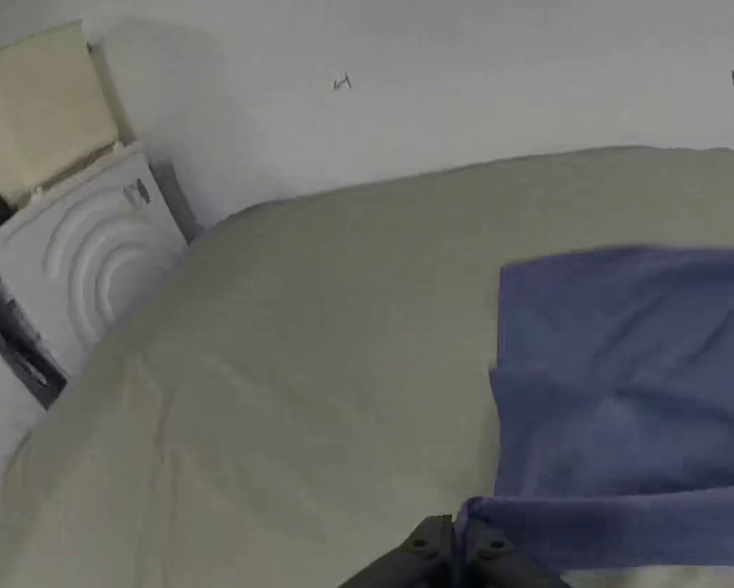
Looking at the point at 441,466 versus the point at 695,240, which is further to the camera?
the point at 695,240

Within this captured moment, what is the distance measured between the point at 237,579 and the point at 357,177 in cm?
97.9

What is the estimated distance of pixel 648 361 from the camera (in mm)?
243

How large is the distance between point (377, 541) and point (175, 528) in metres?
0.194

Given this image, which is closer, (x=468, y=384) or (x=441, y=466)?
(x=441, y=466)

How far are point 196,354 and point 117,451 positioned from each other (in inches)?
6.52

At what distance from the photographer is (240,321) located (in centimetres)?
53.8

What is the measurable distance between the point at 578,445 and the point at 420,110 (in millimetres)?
892

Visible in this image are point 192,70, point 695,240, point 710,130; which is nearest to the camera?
point 695,240

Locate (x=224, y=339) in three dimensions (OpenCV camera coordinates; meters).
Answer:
(-0.192, 0.055, 0.515)

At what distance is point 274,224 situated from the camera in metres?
0.890

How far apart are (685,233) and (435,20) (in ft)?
2.400

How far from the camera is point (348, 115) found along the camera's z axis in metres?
0.976

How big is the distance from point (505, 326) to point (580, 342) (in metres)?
0.073

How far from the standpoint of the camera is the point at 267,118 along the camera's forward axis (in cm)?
103.5

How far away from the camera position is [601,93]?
0.753 meters

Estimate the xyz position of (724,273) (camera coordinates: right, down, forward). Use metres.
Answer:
(0.345, -0.036, 0.280)

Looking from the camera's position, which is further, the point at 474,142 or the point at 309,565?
the point at 474,142

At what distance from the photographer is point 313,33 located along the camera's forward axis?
877mm

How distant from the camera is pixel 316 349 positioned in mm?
419

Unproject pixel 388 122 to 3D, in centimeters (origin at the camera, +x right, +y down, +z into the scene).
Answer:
(3.8, -43.3, 95.7)

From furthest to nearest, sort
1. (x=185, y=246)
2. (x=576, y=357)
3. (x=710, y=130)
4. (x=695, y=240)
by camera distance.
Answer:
1. (x=185, y=246)
2. (x=710, y=130)
3. (x=695, y=240)
4. (x=576, y=357)

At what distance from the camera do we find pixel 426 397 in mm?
308
